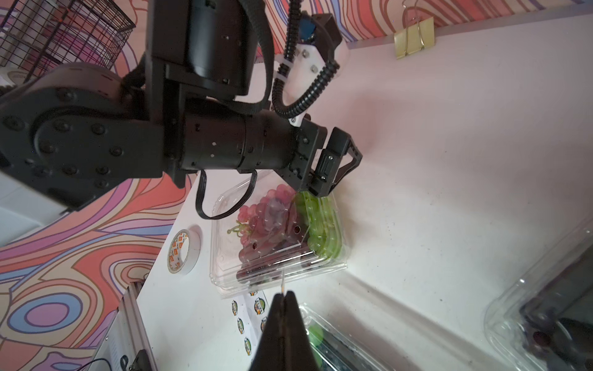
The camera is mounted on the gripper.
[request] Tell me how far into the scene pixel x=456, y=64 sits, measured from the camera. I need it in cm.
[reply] 28.3
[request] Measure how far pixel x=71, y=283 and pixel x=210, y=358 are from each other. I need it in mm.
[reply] 441
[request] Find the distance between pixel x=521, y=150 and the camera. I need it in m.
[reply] 0.215
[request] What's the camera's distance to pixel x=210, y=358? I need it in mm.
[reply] 352
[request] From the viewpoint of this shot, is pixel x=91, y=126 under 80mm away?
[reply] no
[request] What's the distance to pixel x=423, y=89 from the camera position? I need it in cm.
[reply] 29.7
